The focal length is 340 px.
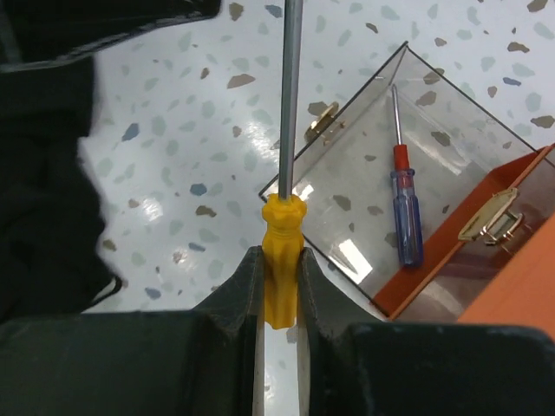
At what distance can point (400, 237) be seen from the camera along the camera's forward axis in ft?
0.95

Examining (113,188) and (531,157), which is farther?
(113,188)

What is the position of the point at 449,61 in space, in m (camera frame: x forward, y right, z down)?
(0.317, 0.155, -0.142)

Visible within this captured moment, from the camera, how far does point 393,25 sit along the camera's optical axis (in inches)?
12.75

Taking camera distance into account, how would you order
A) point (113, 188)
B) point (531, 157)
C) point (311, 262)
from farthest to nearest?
point (113, 188)
point (531, 157)
point (311, 262)

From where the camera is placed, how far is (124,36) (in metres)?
0.12

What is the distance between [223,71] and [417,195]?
21.8cm

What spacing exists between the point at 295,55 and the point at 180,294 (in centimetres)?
25.8

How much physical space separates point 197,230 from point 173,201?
0.04 meters

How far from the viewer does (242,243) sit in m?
0.31

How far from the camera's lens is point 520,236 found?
0.18 meters

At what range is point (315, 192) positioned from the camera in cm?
31.2

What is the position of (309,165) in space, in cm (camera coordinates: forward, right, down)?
(31.1, 2.2, -4.4)

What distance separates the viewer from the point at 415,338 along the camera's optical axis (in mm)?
32

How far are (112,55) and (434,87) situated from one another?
30.6 centimetres

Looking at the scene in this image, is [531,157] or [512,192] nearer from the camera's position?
[512,192]

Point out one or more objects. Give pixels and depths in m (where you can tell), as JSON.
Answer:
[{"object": "red-and-blue screwdriver", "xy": [405, 217], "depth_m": 0.284}, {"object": "clear bin", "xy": [342, 165]}, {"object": "yellow-handled screwdriver", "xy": [281, 221], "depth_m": 0.130}]

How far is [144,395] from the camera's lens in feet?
0.10
